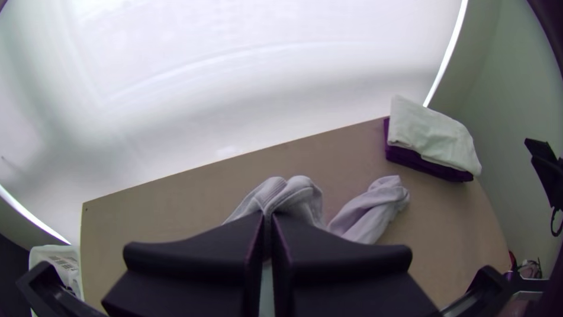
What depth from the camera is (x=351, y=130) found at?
21.82 inches

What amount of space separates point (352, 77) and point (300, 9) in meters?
0.26

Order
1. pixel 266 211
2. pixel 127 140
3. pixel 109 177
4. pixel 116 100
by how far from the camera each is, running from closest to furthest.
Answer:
1. pixel 266 211
2. pixel 116 100
3. pixel 127 140
4. pixel 109 177

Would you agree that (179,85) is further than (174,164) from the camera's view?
No

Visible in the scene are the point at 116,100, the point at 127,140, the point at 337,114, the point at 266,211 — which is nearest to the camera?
the point at 266,211

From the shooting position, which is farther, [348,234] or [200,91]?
[200,91]

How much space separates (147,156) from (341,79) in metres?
0.54

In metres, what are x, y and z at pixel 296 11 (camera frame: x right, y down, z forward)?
(0.035, -0.285, 0.322)

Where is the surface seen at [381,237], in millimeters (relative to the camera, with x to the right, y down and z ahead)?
(215, 164, 373)

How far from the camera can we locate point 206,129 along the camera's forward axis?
456 millimetres

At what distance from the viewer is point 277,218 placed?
85 mm

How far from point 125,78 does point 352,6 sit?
0.49 meters

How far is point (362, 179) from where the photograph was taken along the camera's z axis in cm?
45.8

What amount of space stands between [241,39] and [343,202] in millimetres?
389

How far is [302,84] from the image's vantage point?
0.47 metres

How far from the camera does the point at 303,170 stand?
18.43 inches

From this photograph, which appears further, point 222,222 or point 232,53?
point 222,222

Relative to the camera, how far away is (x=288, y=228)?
0.07 metres

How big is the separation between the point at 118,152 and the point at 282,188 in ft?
1.56

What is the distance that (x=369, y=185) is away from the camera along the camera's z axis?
0.45 m

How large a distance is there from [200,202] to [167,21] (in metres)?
0.36

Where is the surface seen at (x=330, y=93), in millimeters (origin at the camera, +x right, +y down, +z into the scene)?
(137, -179, 535)

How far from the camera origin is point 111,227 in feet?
1.12
